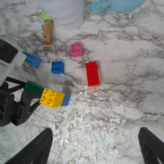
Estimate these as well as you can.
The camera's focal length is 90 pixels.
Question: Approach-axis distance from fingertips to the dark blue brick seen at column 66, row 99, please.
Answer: around 14.0 cm

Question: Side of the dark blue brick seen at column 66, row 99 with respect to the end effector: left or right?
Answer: left

